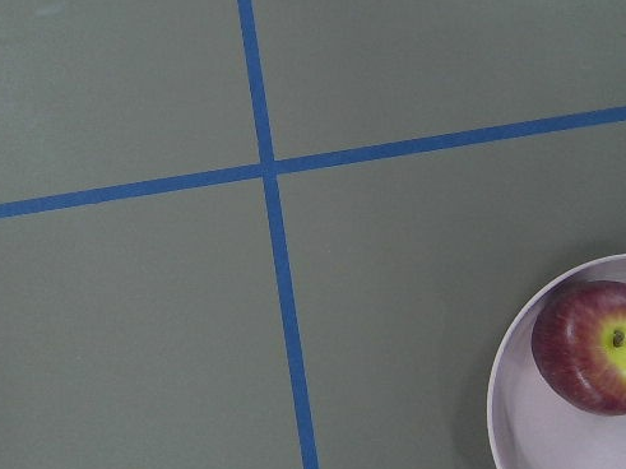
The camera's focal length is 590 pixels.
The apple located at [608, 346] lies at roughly 0.33 m from the camera.
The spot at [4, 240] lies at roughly 0.43 m from the camera.
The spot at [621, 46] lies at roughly 0.41 m from the camera.
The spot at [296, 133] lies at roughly 0.42 m from the camera.
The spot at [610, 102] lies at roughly 0.41 m from the camera.
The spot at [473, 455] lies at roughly 0.39 m from the camera.
